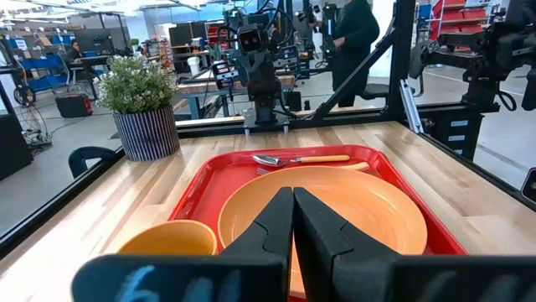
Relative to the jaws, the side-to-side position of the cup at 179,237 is eight centimetres left.
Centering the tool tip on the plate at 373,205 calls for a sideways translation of fourteen centimetres right.
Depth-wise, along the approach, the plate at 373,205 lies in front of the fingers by twenty-four centimetres.
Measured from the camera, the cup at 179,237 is twenty-two centimetres away.
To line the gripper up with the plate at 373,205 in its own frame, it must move fifteen centimetres down.
